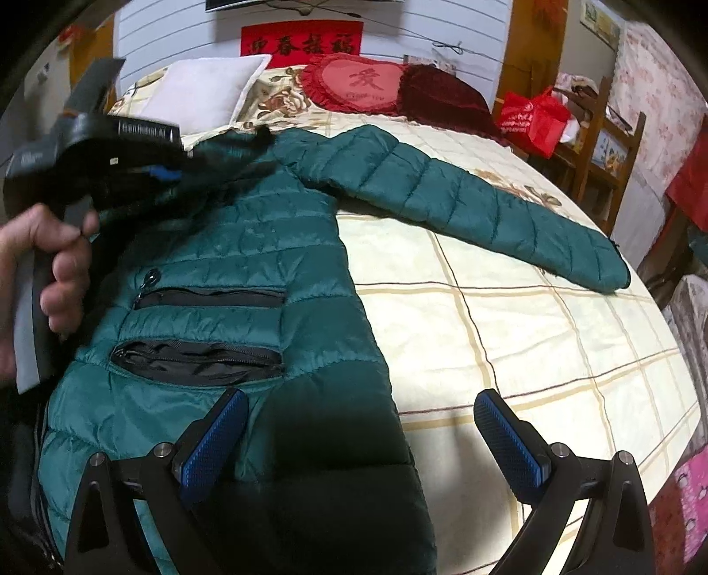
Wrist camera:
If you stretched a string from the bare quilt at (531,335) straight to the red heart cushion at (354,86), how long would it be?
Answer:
1.034 meters
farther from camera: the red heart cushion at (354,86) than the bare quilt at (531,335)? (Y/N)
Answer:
Y
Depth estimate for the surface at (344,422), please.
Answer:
0.102 meters
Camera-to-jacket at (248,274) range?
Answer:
0.163 meters
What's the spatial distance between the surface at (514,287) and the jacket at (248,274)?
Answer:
0.213 meters
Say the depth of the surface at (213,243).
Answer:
0.180 meters
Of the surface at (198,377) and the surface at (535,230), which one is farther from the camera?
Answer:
the surface at (535,230)
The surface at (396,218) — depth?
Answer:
0.256 meters
